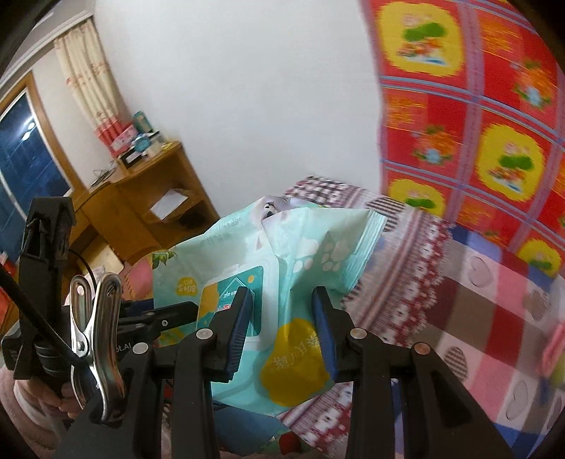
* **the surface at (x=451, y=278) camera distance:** 10 inches
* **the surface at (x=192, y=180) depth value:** 45 inches
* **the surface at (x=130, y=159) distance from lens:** 43 inches
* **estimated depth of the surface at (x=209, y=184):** 43 inches
